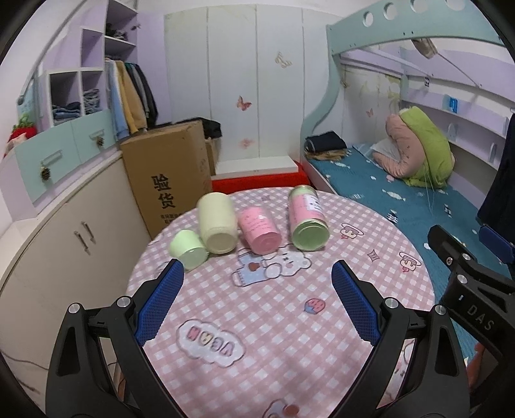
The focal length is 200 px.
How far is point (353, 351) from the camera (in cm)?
18.1
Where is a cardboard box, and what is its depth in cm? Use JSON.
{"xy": [211, 144], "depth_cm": 135.6}
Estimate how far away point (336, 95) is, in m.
1.461
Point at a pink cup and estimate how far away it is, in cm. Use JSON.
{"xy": [261, 234], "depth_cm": 32.1}
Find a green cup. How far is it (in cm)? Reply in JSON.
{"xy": [186, 247], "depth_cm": 30.3}
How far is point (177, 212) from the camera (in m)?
1.139
